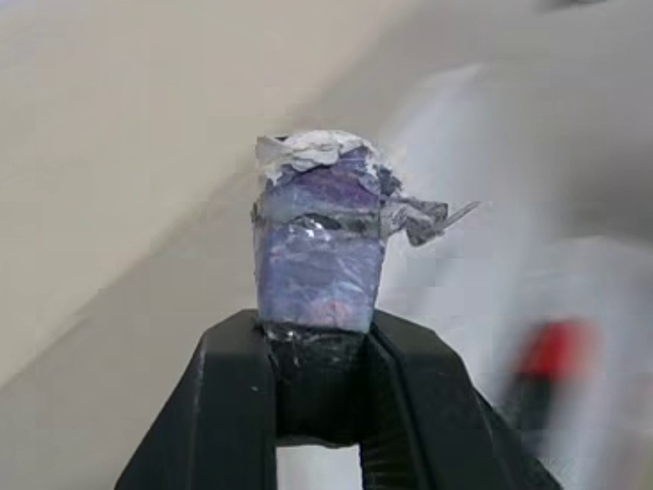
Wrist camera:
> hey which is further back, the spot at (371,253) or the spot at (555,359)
the spot at (555,359)
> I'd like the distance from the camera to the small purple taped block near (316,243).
about 9.0 centimeters
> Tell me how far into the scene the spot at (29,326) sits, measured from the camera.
about 34.3 centimeters
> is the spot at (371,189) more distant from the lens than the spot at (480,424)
yes
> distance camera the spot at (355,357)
about 8.9 centimeters
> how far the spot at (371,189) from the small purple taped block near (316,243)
about 1.0 centimeters
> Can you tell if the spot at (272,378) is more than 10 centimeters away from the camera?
no
